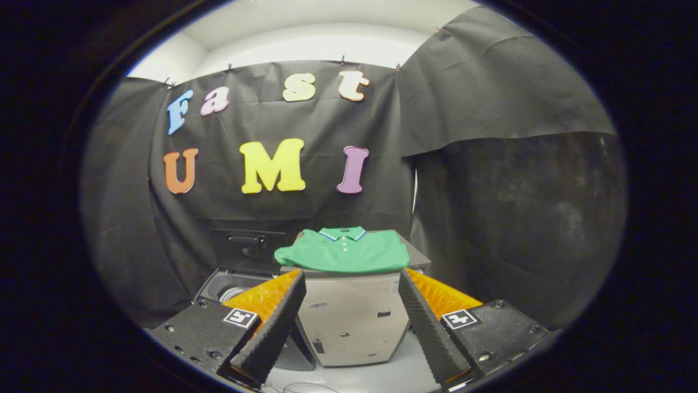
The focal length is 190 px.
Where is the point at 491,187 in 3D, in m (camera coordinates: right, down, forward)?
(0.515, -0.045, 0.539)

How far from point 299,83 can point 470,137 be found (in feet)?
3.268

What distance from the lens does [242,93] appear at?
860 mm

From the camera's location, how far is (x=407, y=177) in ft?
3.381

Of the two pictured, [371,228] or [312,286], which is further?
[371,228]

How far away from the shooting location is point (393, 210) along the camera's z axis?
107.2 cm

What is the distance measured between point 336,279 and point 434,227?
2.230ft

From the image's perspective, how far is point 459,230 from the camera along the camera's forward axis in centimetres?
71.9

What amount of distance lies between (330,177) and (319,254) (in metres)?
0.621

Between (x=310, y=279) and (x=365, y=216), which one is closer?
(x=310, y=279)

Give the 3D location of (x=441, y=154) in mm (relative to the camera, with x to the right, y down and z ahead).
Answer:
(441, -237, 804)

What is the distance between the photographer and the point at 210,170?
865 millimetres

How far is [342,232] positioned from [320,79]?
1.042 meters

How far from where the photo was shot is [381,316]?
1.502ft

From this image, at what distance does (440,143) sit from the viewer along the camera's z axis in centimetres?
72.8

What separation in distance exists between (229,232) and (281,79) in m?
1.038

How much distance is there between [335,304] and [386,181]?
0.818 metres

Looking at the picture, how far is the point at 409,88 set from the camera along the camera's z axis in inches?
34.12

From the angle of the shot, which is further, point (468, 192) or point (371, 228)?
point (371, 228)

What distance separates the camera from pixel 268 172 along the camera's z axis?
93.5 centimetres

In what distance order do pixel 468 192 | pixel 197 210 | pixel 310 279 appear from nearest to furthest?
pixel 310 279, pixel 468 192, pixel 197 210

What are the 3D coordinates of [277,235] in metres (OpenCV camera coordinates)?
(-0.270, 0.166, 0.655)

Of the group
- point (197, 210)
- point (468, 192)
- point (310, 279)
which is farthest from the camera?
point (197, 210)
